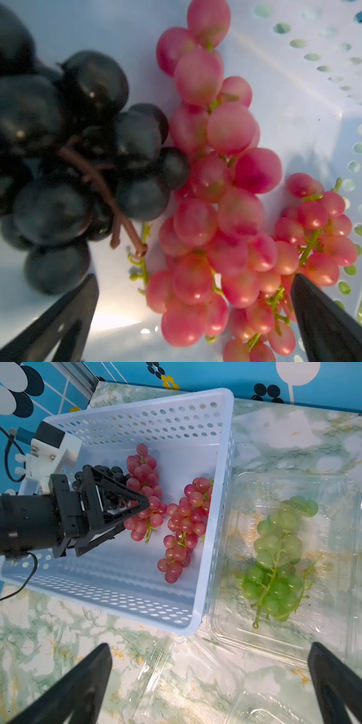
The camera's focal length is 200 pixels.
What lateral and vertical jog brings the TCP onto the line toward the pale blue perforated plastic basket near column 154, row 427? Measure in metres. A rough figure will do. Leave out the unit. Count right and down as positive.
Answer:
-0.08, -0.09
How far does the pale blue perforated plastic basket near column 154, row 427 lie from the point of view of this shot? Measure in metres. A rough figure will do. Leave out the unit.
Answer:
0.31
